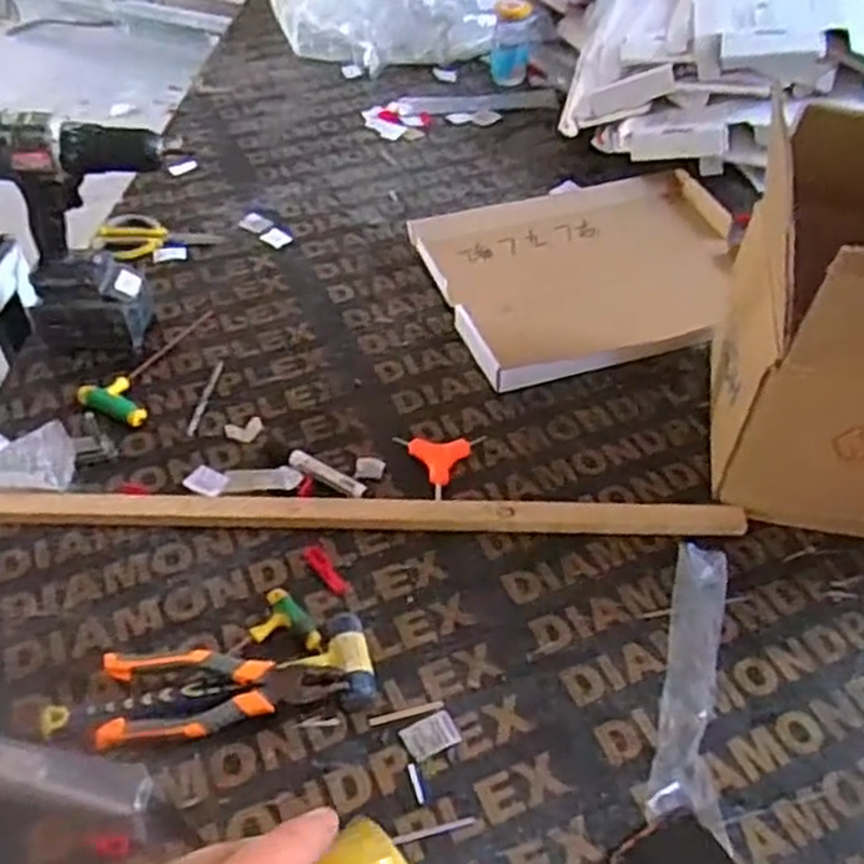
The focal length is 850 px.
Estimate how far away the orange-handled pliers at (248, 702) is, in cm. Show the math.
Edges: (95, 746), (340, 669)
Real size parallel to the image plane ≈ 20.4 cm
Size in pixels = √((340 - 95)² + (746 - 669)²) = 257 px
Distance = focal length · real size / size in pixels = 850 · 20.4 / 257 = 67.5 cm
